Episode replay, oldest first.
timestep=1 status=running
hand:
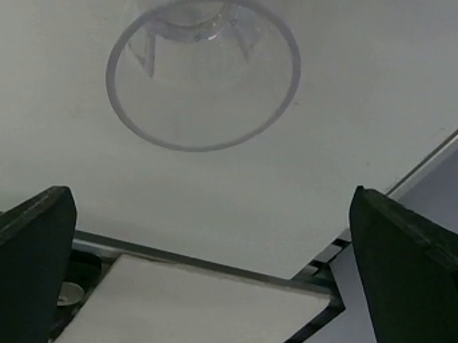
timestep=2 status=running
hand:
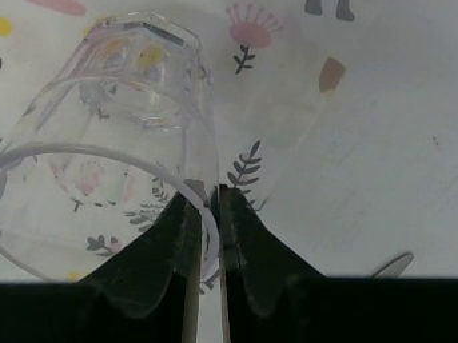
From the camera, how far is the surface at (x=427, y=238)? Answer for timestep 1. Roughly 10.1 centimetres.
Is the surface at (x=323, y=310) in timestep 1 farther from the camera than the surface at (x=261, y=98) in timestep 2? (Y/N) Y.
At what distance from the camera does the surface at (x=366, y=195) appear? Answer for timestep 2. Roughly 27.2 centimetres.
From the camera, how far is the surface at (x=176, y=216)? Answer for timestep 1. Roughly 33.0 centimetres.
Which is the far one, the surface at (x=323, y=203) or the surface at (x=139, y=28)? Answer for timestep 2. The surface at (x=323, y=203).
